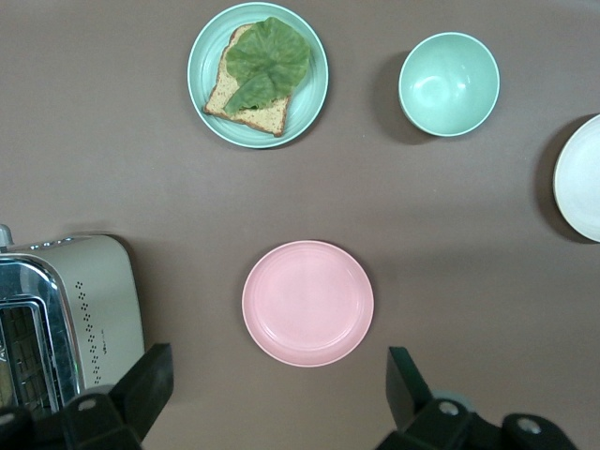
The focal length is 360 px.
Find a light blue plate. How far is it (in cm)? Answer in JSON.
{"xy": [309, 94], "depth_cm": 52.5}
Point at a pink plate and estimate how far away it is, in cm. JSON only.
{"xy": [307, 299], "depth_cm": 56.9}
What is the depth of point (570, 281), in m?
0.566
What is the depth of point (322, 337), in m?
0.572
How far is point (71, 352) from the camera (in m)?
0.405
